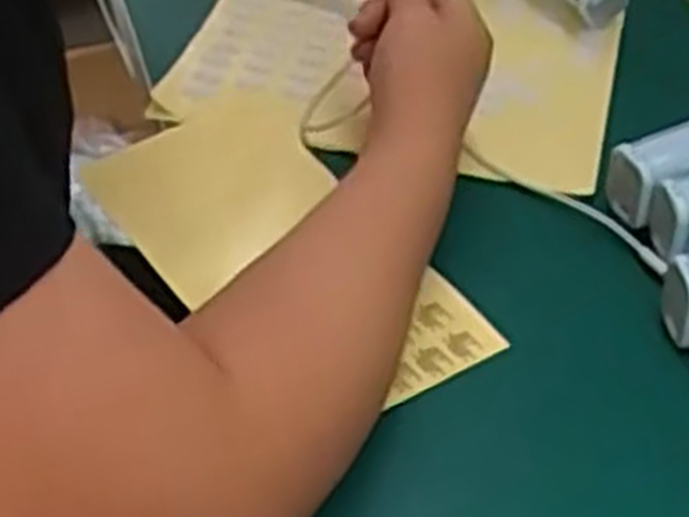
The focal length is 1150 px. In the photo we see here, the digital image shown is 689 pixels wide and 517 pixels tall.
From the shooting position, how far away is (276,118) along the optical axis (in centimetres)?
62.2

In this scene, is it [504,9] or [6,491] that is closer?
[6,491]

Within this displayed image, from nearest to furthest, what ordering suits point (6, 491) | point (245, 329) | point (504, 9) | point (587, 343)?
point (6, 491)
point (245, 329)
point (587, 343)
point (504, 9)

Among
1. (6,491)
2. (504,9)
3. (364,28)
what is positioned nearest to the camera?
(6,491)

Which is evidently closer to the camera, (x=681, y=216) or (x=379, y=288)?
(x=379, y=288)

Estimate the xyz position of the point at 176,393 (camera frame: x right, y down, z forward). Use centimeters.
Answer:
(-5.3, 4.3, 36.5)

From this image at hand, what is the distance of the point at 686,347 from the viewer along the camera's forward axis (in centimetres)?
49.9

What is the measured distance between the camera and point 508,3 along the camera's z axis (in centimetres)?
72.4

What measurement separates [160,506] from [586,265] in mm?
258

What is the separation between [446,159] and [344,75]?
13.8 centimetres

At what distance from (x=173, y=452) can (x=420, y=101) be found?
240 millimetres

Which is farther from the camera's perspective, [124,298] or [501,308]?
[501,308]

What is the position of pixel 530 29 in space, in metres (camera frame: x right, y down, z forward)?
(0.110, -0.134, 0.683)

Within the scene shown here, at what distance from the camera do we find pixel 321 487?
410 mm

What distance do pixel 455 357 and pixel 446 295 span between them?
1.30 inches

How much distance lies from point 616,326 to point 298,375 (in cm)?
18.3

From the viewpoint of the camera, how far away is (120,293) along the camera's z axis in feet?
1.16

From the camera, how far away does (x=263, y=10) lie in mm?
713

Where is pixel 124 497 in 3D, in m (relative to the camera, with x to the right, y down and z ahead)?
(-0.069, 0.075, 0.362)

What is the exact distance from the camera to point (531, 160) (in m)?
0.65

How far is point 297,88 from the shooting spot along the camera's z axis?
2.091 feet

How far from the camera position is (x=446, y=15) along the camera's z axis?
0.58 m

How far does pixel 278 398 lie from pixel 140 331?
2.25 inches
